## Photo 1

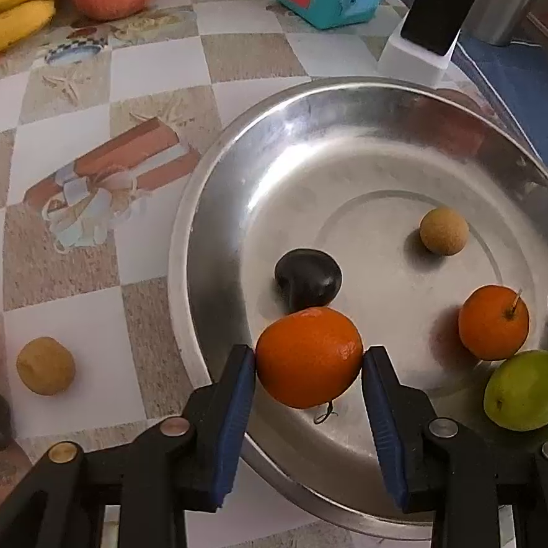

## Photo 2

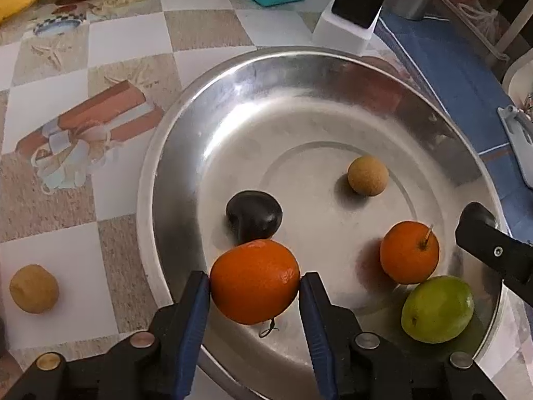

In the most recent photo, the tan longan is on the right.
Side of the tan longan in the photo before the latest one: right.
